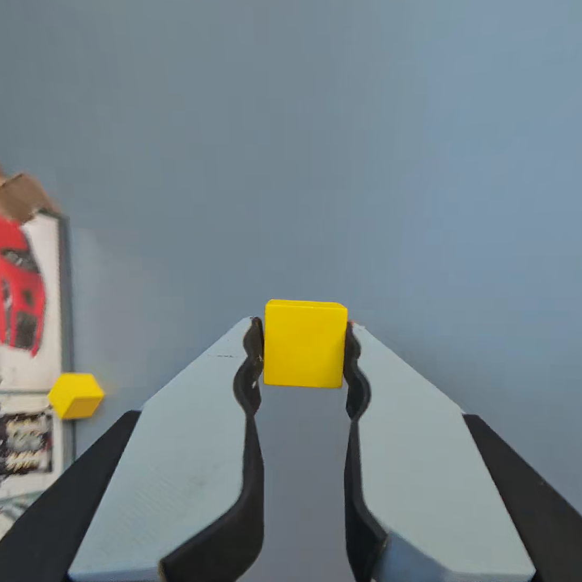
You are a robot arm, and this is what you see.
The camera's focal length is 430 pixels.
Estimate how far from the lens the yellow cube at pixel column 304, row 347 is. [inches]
I'd say 5.1 in.

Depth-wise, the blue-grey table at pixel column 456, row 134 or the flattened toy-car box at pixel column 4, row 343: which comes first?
The blue-grey table, by the look of it.

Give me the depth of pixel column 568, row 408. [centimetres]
The depth is 17.5 cm.

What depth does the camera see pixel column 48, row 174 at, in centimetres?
42.8 cm, roughly.

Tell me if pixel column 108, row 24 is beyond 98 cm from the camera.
No.

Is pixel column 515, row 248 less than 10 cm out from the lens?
No.

